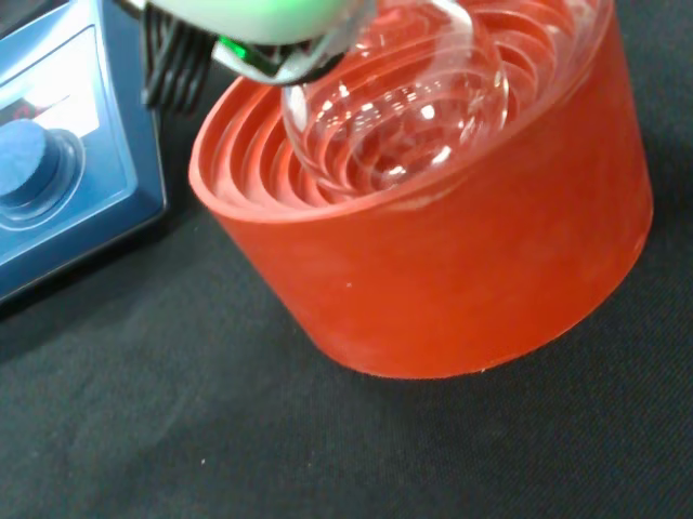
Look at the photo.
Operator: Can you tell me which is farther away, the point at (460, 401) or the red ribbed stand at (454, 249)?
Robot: the point at (460, 401)
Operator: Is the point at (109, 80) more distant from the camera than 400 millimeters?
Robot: no
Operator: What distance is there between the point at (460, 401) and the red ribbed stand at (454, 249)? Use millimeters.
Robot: 37 millimeters
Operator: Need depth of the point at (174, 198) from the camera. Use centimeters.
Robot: 25.2 centimeters
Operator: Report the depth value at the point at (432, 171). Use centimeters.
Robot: 10.7 centimeters
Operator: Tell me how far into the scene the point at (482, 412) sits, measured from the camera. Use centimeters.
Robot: 13.1 centimeters
